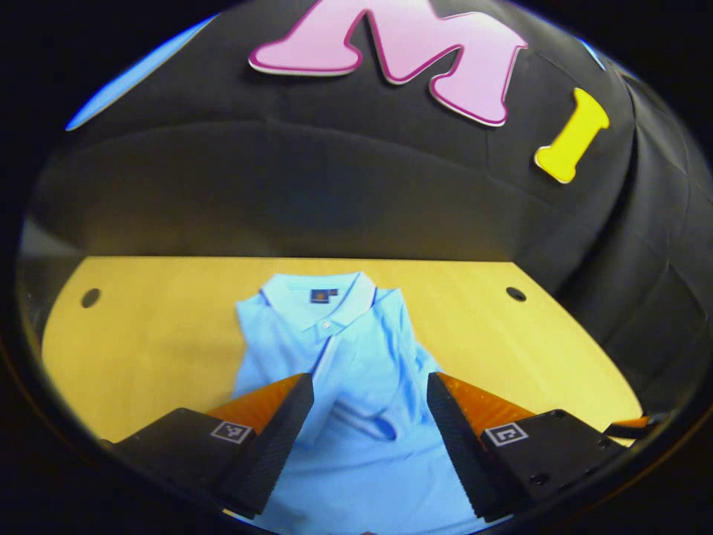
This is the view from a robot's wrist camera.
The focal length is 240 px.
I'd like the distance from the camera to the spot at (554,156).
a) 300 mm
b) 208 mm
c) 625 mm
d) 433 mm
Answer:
a
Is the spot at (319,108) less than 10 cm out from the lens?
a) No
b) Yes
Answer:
a
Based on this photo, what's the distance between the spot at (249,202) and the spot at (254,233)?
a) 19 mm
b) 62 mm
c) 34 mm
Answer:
b
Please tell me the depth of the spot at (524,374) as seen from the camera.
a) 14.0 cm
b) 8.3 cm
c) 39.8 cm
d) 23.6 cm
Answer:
d
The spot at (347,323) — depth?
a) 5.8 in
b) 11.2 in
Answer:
b
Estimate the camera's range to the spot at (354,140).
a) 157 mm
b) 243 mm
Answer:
b
